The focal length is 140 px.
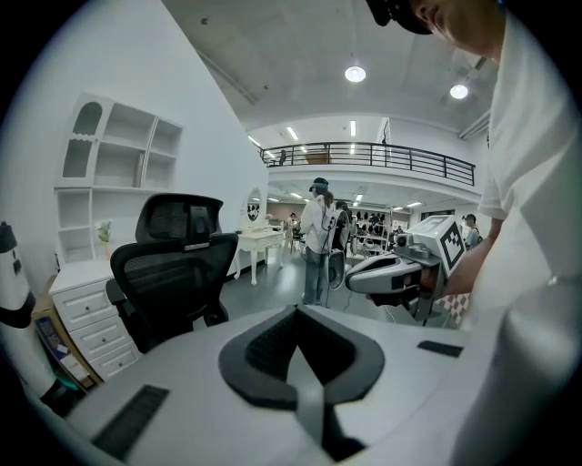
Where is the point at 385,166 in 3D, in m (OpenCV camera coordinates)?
(2.980, -2.168, 3.661)

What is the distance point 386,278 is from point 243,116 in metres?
7.78

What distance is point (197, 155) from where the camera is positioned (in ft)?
4.06

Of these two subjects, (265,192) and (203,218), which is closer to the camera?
(203,218)

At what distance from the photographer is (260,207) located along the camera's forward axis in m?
2.80

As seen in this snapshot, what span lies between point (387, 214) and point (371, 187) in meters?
1.10

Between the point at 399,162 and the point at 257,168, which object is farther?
the point at 399,162

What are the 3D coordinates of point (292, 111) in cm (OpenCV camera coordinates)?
(0.2, -485.0, 439.2)

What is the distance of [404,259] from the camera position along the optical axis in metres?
0.19

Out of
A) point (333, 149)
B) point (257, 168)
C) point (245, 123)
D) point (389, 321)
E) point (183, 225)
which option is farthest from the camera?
point (245, 123)

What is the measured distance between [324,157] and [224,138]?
3.88 meters

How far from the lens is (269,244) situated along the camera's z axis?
2411 mm

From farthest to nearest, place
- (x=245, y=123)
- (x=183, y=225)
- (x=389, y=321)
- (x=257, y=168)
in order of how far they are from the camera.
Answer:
(x=245, y=123) > (x=257, y=168) > (x=389, y=321) > (x=183, y=225)

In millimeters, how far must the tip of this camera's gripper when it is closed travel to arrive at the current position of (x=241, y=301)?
1895

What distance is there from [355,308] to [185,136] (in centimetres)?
290.7

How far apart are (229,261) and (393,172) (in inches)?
189.39

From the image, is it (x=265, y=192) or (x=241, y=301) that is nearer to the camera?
(x=241, y=301)

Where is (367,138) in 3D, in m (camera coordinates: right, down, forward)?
(3.778, -4.748, 5.562)

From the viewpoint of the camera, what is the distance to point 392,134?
3394 millimetres

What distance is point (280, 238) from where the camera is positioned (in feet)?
9.19

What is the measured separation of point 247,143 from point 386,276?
103.10 inches

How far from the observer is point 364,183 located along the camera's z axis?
407.6 cm

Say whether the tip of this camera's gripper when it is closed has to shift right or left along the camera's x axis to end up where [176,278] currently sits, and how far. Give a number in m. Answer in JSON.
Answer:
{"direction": "left", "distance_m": 0.415}

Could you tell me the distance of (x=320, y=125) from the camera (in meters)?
5.49

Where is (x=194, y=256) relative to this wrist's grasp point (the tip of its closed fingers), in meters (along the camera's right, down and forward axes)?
(-0.366, 0.030, 0.326)

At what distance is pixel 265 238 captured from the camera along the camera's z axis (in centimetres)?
228.6

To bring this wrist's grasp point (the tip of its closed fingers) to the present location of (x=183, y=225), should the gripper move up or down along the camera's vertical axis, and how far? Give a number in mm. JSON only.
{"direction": "up", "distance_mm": 81}
